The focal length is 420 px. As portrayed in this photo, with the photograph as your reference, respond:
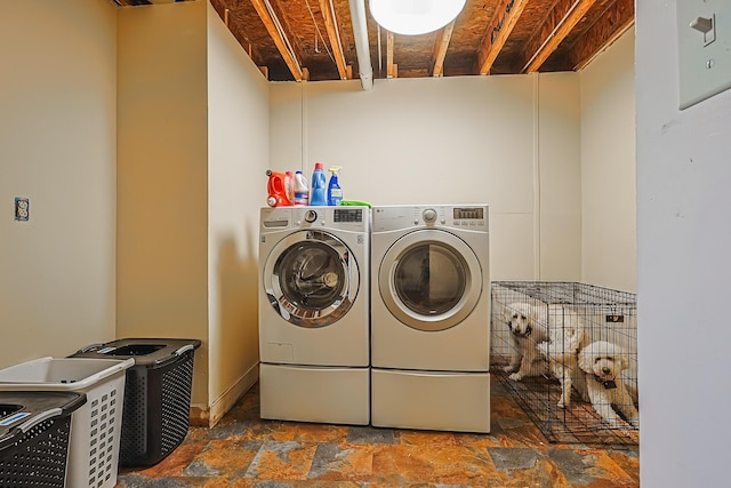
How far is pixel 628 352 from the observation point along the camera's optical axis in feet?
7.02

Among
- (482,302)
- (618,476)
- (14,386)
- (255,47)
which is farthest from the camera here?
(255,47)

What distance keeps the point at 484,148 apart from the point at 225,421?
257 centimetres

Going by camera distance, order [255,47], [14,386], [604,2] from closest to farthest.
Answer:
1. [14,386]
2. [604,2]
3. [255,47]

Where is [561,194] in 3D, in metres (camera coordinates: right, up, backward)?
(1.49, 0.37, -3.15)

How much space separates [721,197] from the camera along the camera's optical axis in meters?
0.36

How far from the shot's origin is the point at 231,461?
5.98ft

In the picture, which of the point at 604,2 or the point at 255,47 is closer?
the point at 604,2

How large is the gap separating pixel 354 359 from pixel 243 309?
0.89 meters

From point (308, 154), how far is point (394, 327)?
1704 millimetres

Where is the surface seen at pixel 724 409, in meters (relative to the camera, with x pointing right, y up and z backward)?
(0.32, -0.15, -0.36)

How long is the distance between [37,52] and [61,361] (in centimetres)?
128

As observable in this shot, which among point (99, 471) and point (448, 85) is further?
point (448, 85)

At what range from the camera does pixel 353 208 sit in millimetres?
2227

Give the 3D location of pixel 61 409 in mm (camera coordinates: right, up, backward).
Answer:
(-904, -492, -1232)

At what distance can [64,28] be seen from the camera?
1844 millimetres

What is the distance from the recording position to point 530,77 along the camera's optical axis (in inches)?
125

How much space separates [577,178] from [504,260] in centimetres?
82

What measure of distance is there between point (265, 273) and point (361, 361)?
70cm

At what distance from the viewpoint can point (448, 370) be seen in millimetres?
2143

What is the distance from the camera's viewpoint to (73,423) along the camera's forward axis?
1.39m

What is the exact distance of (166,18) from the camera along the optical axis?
2.19 m

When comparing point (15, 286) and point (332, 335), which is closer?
point (15, 286)
